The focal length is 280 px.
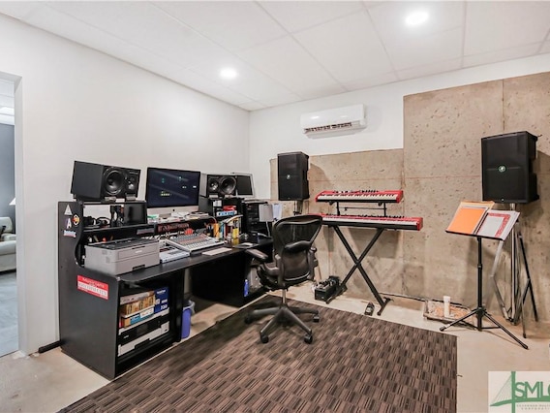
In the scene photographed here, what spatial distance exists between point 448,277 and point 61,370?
3.87 metres

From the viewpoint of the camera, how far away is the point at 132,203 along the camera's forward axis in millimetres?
2539

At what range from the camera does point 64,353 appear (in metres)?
2.40

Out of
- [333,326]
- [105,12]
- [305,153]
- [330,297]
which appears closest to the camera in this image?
[105,12]

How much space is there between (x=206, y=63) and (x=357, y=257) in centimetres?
299

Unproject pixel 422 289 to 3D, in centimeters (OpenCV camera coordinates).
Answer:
(182, 102, 348)

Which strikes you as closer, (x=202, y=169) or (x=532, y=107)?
(x=532, y=107)

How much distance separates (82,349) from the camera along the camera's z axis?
7.41ft

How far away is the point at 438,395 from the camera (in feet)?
6.19

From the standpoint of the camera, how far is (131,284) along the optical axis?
2.01 m

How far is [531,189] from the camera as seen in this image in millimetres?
2592

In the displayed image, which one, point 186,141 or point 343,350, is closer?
point 343,350

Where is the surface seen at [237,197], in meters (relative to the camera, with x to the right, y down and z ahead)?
(-0.50, -0.12, 3.82)

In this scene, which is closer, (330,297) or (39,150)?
(39,150)

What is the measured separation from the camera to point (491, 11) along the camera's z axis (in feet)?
7.18

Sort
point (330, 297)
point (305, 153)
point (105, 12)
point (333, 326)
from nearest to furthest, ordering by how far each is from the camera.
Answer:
point (105, 12) < point (333, 326) < point (330, 297) < point (305, 153)

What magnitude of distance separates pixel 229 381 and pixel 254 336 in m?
0.63

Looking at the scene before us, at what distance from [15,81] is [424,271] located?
450cm

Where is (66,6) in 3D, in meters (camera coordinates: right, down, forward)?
(-1.53, -1.47, 2.11)

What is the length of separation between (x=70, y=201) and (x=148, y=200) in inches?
25.1

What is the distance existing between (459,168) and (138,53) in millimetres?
3640

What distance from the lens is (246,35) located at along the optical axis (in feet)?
8.24

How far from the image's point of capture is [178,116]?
3580mm
